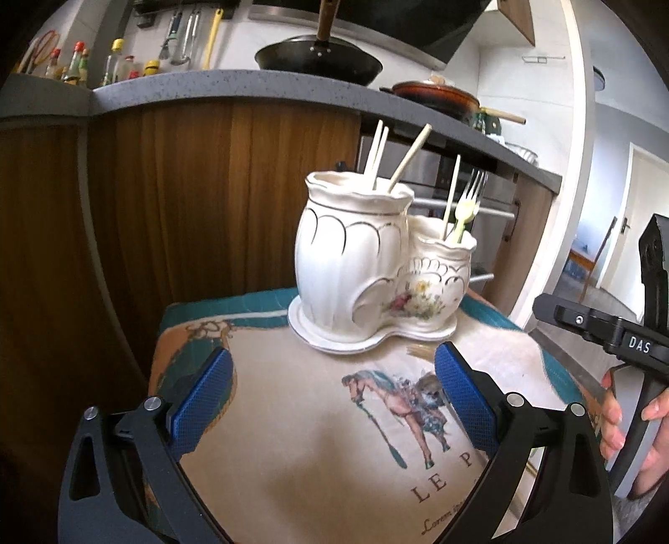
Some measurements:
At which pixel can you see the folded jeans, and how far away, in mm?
I don't see the folded jeans anywhere in the frame.
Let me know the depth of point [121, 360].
Approx. 360 mm
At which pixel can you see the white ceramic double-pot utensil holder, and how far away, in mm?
[360, 268], 178 mm
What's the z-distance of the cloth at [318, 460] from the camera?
Approx. 141 mm
